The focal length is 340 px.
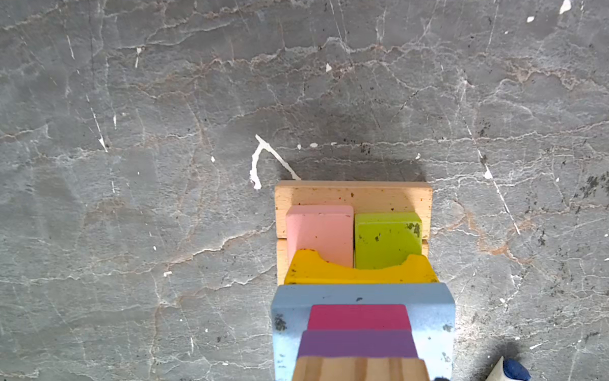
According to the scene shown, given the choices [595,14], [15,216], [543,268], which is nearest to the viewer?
[595,14]

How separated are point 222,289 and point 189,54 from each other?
11.2 cm

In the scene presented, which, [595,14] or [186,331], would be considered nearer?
[595,14]

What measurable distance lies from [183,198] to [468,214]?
0.485 feet

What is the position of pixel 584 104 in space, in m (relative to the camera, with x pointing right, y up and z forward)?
(0.137, 0.039, 0.150)

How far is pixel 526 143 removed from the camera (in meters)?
0.16

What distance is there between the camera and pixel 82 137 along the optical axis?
189mm

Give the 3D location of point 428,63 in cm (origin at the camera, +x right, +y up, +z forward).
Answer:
(6.0, 5.6, 15.8)

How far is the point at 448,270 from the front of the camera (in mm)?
175

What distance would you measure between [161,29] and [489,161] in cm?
16.7

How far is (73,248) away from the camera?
20.2cm

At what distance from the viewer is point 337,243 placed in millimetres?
150

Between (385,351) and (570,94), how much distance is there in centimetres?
15.4

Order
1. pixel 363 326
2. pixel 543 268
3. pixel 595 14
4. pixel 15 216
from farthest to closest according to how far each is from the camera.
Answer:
pixel 15 216 → pixel 543 268 → pixel 595 14 → pixel 363 326

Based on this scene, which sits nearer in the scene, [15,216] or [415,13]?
[415,13]

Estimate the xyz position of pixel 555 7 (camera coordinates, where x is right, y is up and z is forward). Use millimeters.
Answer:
(116, 78, 145)

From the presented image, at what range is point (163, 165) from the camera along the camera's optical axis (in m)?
0.19

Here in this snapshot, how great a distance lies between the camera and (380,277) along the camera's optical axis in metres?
0.12

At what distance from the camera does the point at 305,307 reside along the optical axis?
11.0 centimetres

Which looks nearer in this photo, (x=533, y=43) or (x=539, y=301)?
(x=533, y=43)

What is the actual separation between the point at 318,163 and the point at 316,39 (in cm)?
5.4

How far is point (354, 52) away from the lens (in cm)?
16.2

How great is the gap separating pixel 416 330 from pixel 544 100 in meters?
0.12
